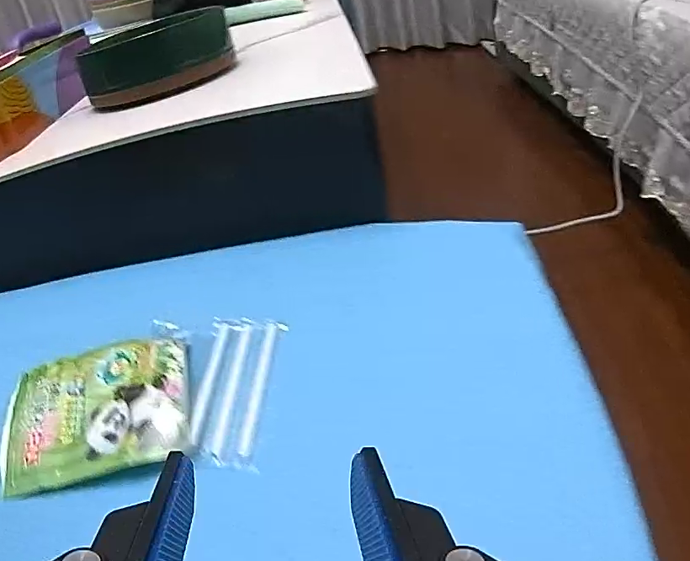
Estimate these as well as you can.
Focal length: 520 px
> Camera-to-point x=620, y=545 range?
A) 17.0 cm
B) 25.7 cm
A) 17.0 cm
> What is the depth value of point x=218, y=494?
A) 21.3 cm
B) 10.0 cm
A) 21.3 cm
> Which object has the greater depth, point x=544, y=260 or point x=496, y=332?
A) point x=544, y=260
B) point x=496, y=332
A) point x=544, y=260
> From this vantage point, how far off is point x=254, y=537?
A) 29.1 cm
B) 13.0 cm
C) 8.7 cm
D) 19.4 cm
D) 19.4 cm
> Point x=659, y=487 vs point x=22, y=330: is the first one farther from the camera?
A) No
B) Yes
B) Yes
